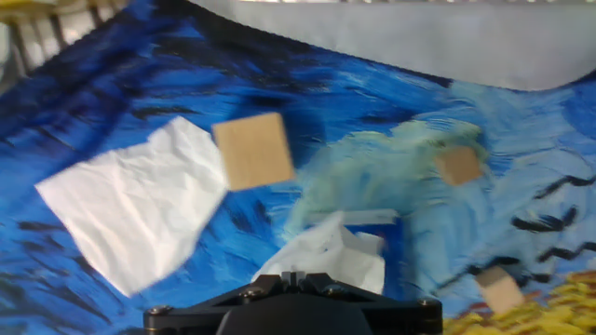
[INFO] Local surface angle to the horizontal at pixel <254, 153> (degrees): 2
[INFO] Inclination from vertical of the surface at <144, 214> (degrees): 85
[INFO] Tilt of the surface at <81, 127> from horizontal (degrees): 0
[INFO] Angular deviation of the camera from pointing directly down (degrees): 7
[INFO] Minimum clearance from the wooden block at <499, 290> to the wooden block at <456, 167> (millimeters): 101
